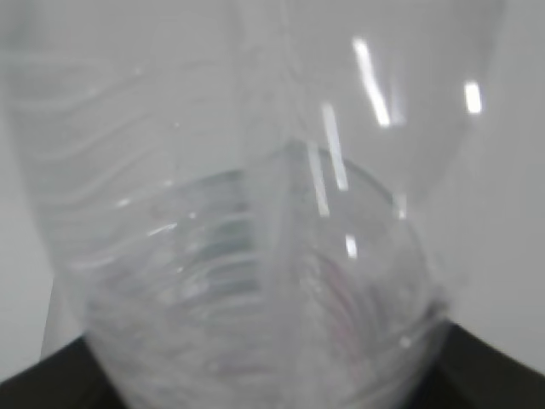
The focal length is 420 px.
the spot at pixel (503,205) range from camera (inches) = 13.9
the spot at pixel (525,149) depth (from camera) (inches) = 13.9
est. distance the spot at pixel (503,205) to the spot at pixel (510,243) (inches) = 1.2
depth of the spot at pixel (1,267) (inches) = 15.1
measured depth of the spot at pixel (20,230) (inches) = 16.2
the spot at pixel (510,243) depth estimate (inches) = 13.5
camera depth of the spot at pixel (529,352) (inches) = 13.1
